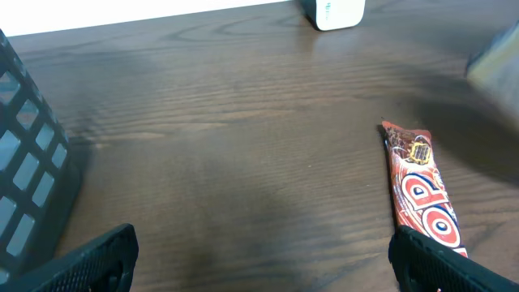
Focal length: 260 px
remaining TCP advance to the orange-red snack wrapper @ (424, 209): 4 inches
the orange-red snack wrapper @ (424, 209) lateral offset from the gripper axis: 5 inches right
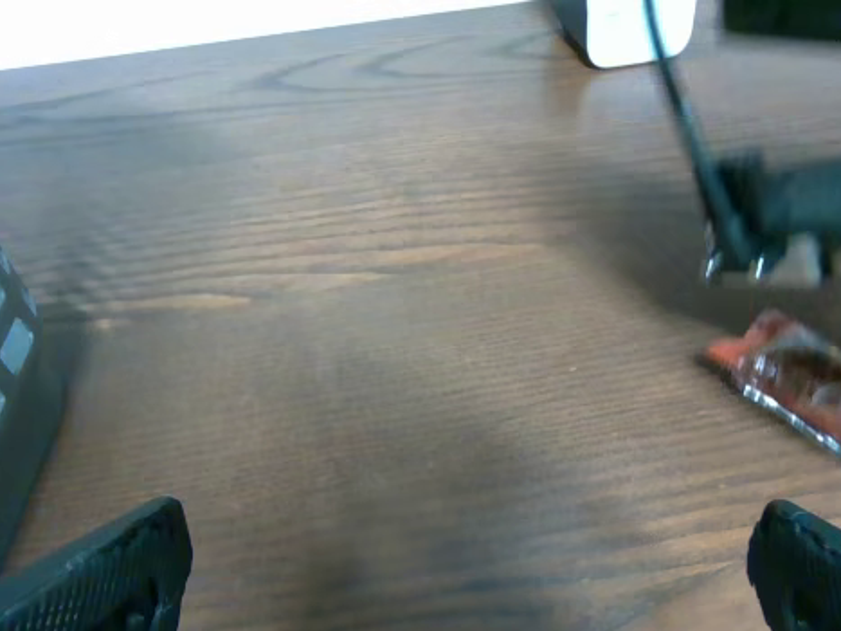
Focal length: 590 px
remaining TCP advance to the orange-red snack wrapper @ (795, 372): 5 inches
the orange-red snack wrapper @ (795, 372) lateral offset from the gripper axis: 5 inches right
